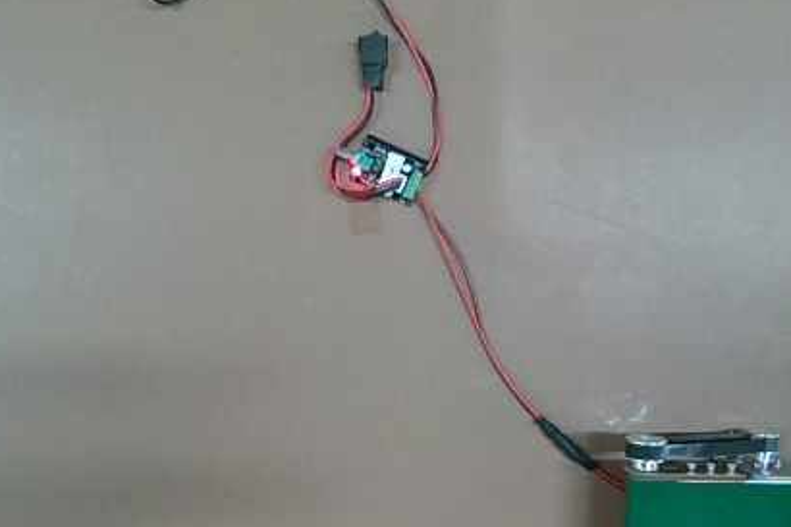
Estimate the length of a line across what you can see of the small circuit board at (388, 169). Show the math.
True size ≈ 5.2 cm
Edge pixels: (353, 154), (420, 184)
Size in pixels = √((420 - 353)² + (184 - 154)²) = 73 px
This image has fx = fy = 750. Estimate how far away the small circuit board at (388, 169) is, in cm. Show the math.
Distance = focal length × true size / size in pixels = 750 × 5.2 / 73 = 53.4 cm
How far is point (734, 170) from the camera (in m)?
0.557
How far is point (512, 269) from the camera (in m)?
0.560
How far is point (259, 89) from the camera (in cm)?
53.4
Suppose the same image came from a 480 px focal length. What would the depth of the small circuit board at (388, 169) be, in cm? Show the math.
Distance = focal length × true size / size in pixels = 480 × 5.2 / 73 = 34.2 cm
